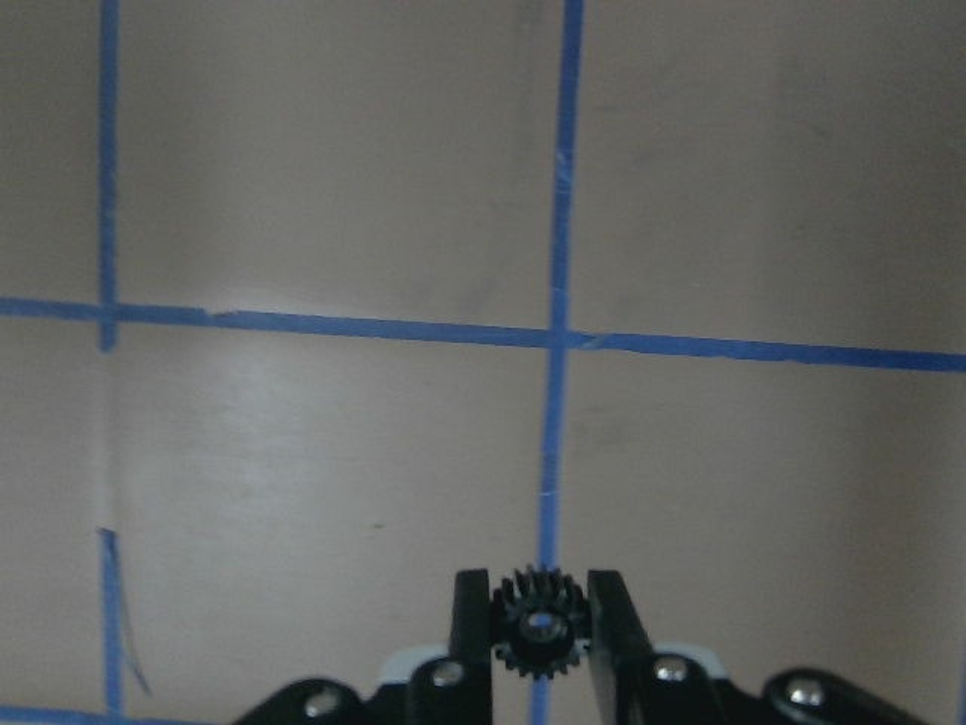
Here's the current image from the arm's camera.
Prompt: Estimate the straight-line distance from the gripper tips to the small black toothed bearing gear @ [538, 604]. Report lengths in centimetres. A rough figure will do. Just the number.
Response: 2

